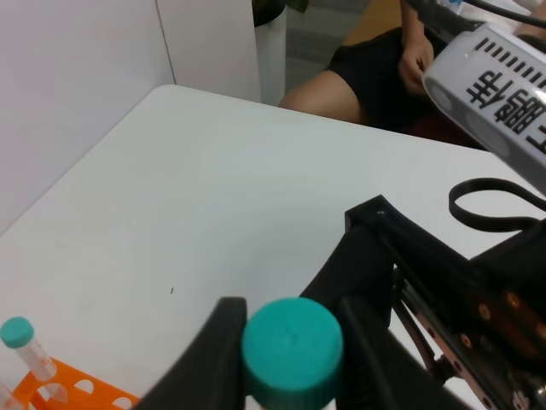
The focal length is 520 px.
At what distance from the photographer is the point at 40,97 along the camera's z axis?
569 millimetres

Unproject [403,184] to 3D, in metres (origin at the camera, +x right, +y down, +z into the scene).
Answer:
(0.152, -0.029, 0.630)

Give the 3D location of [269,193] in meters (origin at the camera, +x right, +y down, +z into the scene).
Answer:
(-0.011, -0.017, 0.618)

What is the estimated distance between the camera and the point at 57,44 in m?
0.57

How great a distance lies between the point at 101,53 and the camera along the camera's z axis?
0.64 m

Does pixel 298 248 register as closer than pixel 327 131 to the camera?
Yes

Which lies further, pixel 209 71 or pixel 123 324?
pixel 209 71

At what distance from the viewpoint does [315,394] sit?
0.311 feet

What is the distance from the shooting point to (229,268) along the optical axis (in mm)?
539

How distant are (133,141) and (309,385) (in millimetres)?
641

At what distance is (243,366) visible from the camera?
9.9 cm

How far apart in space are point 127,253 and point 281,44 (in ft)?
2.96

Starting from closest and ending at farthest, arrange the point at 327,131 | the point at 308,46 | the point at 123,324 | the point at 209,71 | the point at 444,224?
the point at 123,324
the point at 444,224
the point at 327,131
the point at 209,71
the point at 308,46

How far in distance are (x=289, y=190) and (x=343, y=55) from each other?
1.628 feet

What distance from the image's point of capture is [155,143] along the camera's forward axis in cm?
68.8

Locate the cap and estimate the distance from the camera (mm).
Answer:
(292,342), 99 mm

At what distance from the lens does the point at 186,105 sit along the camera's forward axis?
752 mm

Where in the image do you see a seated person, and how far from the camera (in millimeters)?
(375, 60), 983 millimeters

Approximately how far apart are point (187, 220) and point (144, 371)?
18.3 cm
